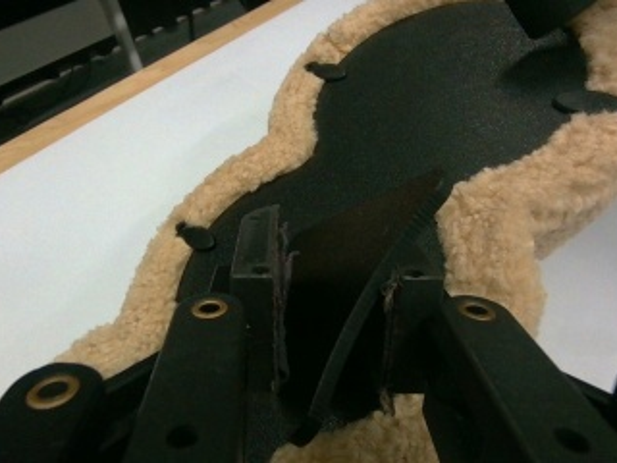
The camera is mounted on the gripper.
The camera is separated from pixel (604, 93) by 12.4 cm.
Of pixel (197, 124) and pixel (546, 278), the shallower in depth is pixel (546, 278).
Between pixel (614, 307) and pixel (494, 259), the one lying at greater depth is pixel (614, 307).
From the lens, pixel (184, 62) is about 43.0 cm away.
The camera's distance to pixel (6, 153) comes out to 34.7 cm.
